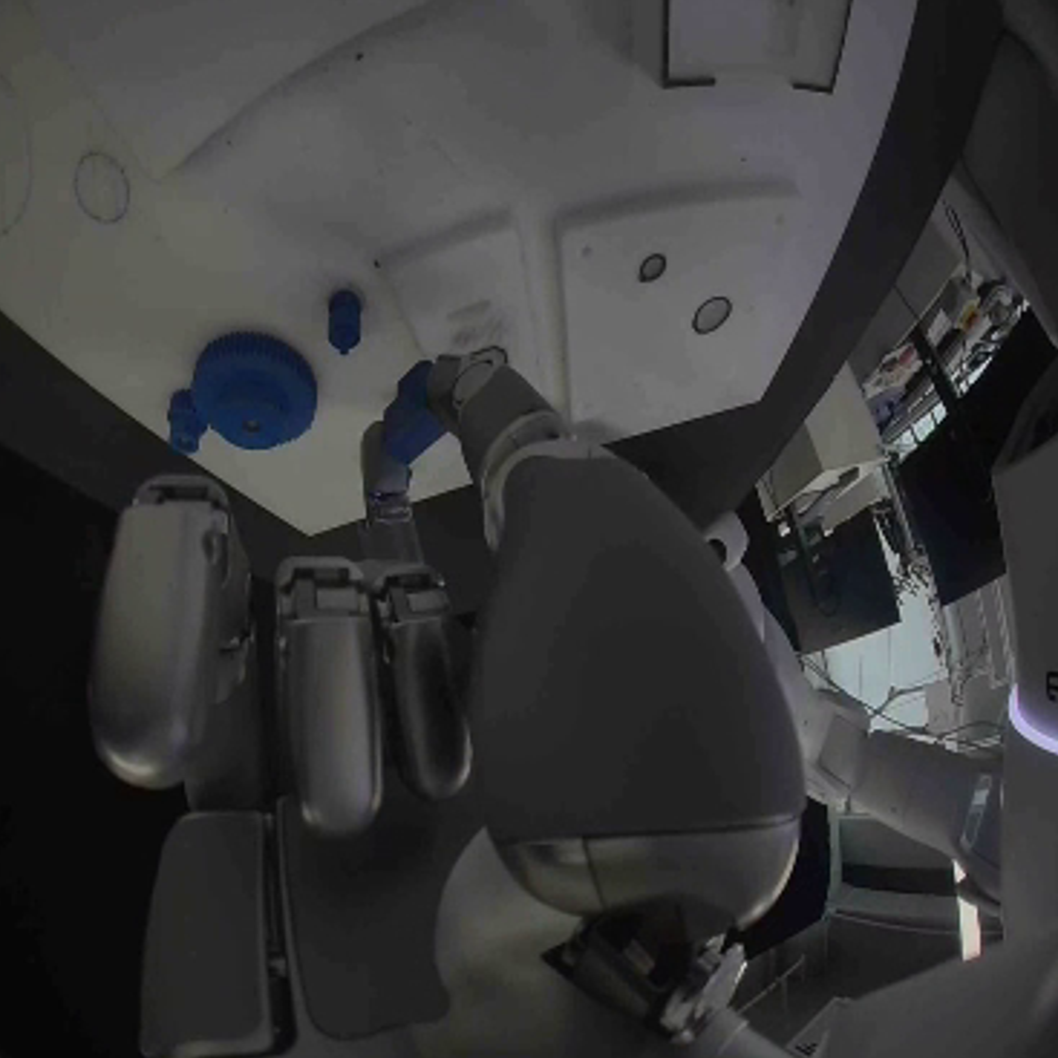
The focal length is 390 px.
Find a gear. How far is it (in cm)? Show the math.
Position in the image: (249, 384)
Edges: (253, 332), (253, 451)
Size in the image = 451 - 332 = 119 px
Real size ≈ 4.9 cm
Distance = focal length · real size / size in the image = 390 · 4.9 / 119 = 16.1 cm
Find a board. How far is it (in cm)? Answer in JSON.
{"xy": [485, 96], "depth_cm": 9.0}
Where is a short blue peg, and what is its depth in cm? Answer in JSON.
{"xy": [341, 315], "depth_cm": 13.7}
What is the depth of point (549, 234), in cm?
13.4
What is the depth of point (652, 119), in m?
0.097
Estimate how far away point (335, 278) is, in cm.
13.4
